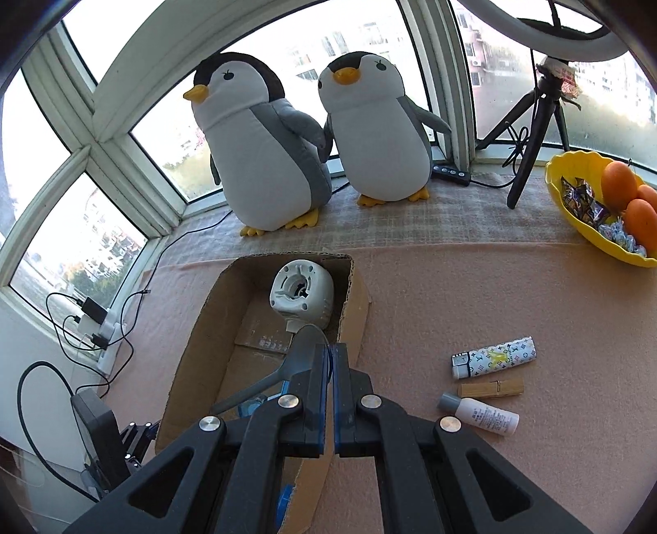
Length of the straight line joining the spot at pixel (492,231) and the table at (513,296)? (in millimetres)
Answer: ~92mm
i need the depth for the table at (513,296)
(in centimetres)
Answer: Roughly 20.3cm.
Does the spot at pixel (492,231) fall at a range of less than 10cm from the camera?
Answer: Nope
